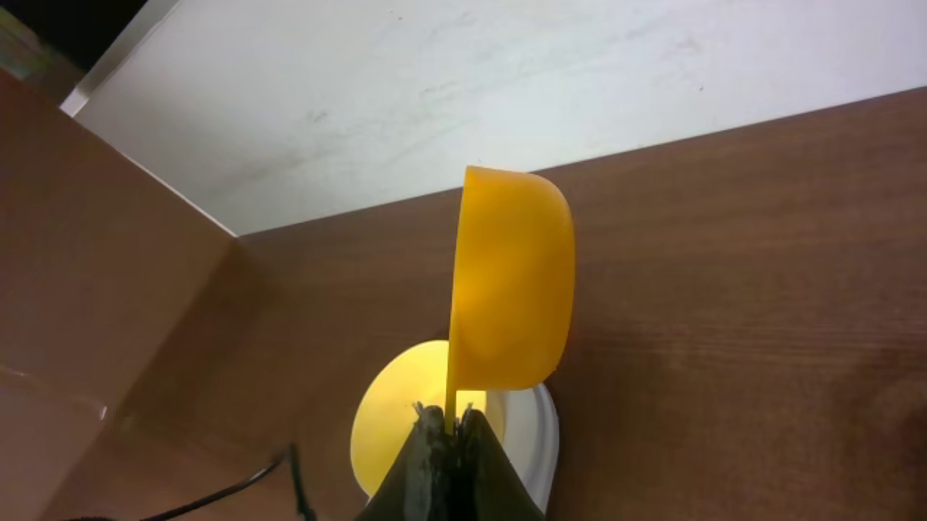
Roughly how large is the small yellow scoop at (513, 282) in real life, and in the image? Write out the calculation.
Physical size ~ 5.0 cm
Endpoints: (506, 388), (521, 174)
Size in pixels = sqrt((521 - 506)**2 + (388 - 174)**2) = 215 px
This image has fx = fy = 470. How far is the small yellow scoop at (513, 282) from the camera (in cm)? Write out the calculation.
Depth = focal length * physical size / size in pixels = 470 * 5.0 / 215 = 10.9 cm
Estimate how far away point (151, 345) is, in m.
0.899
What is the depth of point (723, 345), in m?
0.331
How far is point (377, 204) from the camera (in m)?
0.759
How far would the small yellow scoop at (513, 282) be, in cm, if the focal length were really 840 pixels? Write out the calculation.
Depth = focal length * physical size / size in pixels = 840 * 5.0 / 215 = 19.5 cm
